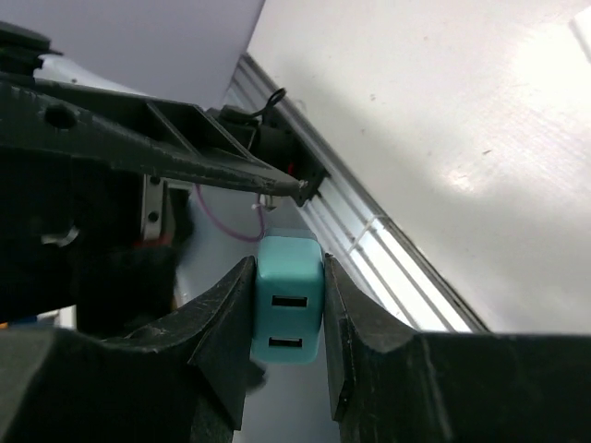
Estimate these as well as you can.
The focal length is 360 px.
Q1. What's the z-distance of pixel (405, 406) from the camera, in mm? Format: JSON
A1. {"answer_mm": 29}

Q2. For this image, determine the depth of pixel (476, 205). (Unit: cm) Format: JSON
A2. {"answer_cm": 32.2}

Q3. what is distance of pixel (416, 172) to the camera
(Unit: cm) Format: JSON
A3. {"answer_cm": 37.7}

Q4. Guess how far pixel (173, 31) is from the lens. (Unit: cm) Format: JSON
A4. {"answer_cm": 65.7}

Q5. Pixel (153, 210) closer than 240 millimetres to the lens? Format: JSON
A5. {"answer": true}

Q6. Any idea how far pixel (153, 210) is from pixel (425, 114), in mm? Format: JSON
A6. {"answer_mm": 295}

